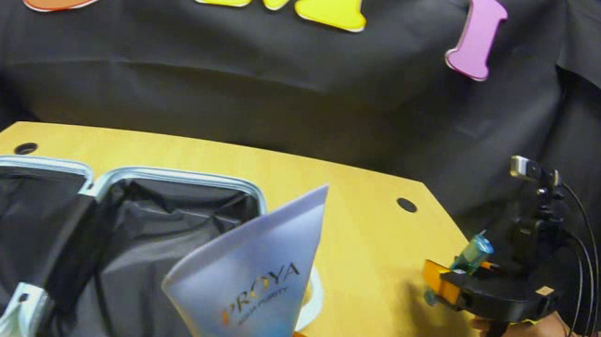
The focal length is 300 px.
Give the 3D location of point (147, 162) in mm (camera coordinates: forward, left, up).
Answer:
(499, 280, 20)

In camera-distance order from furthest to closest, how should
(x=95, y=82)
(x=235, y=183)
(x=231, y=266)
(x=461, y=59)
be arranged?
(x=461, y=59)
(x=95, y=82)
(x=235, y=183)
(x=231, y=266)

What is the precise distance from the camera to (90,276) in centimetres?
24.3

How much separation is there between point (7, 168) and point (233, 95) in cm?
44.6

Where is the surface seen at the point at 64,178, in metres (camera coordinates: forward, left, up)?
(0.319, 0.325, -0.001)

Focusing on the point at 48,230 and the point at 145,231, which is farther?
the point at 145,231

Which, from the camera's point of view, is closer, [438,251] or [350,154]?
[438,251]

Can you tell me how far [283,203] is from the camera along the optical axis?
499 mm

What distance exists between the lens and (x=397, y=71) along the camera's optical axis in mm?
602

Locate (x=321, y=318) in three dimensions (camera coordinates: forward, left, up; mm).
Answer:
(306, -30, -196)

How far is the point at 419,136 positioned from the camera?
2.311ft

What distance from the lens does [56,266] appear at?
194 millimetres

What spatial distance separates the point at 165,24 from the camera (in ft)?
1.571

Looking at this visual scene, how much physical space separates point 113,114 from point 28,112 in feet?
0.837

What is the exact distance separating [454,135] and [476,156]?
0.328 ft

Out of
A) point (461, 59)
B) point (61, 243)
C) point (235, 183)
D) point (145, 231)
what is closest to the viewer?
point (61, 243)

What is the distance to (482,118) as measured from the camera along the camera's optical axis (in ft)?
2.296

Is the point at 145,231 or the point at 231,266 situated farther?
the point at 145,231

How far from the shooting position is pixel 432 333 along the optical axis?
327mm

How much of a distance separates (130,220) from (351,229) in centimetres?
35.0

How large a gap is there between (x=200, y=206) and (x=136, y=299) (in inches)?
7.02

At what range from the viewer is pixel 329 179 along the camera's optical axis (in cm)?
62.7

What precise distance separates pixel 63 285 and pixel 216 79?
49.4 centimetres
